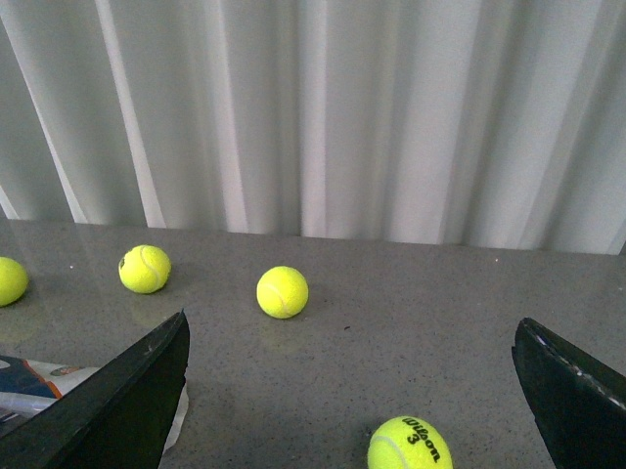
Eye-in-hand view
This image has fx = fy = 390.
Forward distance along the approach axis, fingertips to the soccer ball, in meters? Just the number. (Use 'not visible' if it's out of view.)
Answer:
not visible
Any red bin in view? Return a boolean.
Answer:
false
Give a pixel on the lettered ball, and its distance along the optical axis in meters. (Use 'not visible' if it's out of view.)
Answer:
column 409, row 445, 0.303 meters
